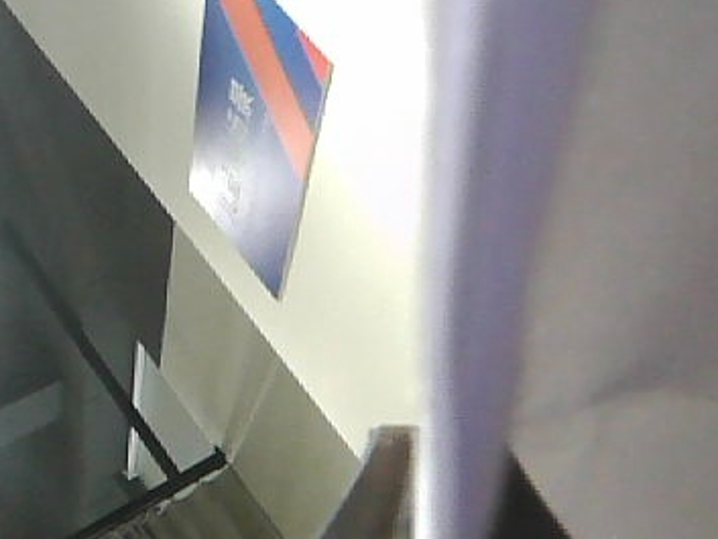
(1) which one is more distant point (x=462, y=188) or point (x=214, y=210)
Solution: point (x=214, y=210)
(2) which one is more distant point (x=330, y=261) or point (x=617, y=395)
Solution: point (x=330, y=261)
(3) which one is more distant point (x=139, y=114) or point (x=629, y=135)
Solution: point (x=139, y=114)
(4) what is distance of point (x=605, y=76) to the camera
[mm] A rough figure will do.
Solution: 238 mm
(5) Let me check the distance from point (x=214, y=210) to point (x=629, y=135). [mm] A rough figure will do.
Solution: 1602 mm
